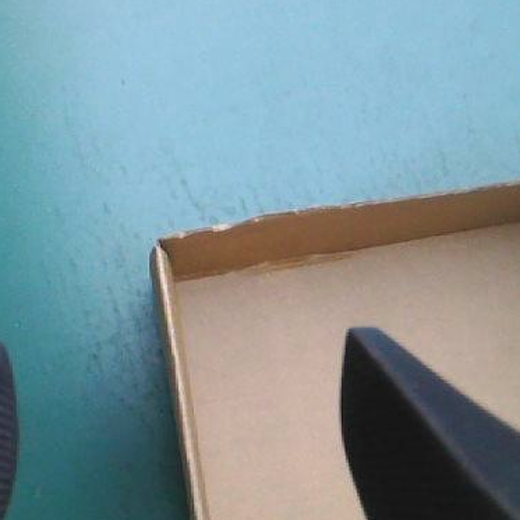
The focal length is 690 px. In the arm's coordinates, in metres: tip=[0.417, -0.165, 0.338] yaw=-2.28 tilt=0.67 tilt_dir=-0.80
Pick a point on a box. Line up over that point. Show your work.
Box: at (399, 321)
Spot straight below the gripper: (143, 408)
Gap right in the image ≈ 0.139 m
Gap up in the image ≈ 0.042 m
Image right, in the arm's axes = (cos(yaw), sin(yaw)) = (cos(-2.28), sin(-2.28)) = (-0.651, -0.759)
Image up, in the arm's axes = (-sin(yaw), cos(yaw)) = (0.759, -0.651)
Move = gap right * image right + gap up * image up = 0.139 * (-0.651, -0.759) + 0.042 * (0.759, -0.651) = (-0.059, -0.133) m
Goal = tip + move = (0.417, -0.165) + (-0.059, -0.133) = (0.358, -0.298) m
Distance to move = sqrt((-0.059)^2 + (-0.133)^2) = 0.145 m
Lined up before moving (within 0.02 m)? 0.145 >= 0.02, so no
